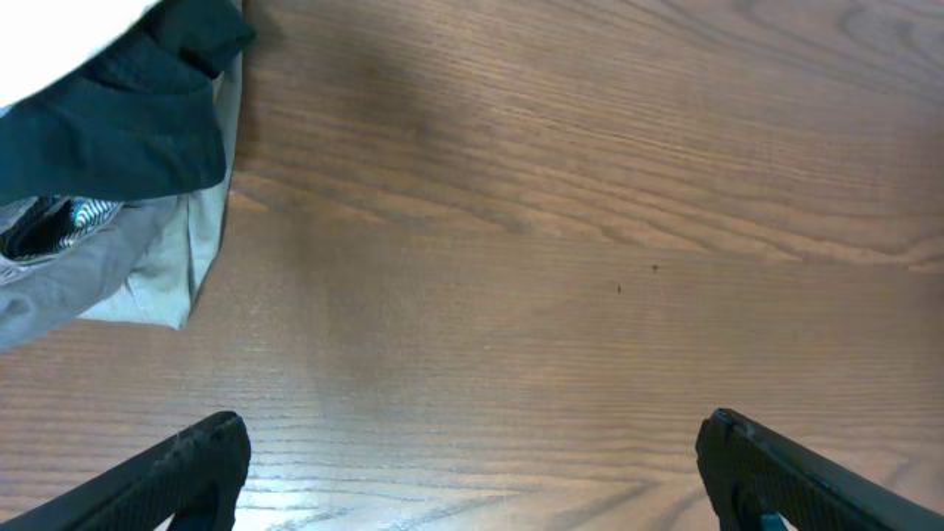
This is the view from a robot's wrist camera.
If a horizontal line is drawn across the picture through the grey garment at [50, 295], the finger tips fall below it.
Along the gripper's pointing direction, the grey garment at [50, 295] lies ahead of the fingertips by 11cm.
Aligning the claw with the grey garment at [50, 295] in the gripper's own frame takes 19cm left and 3cm down.
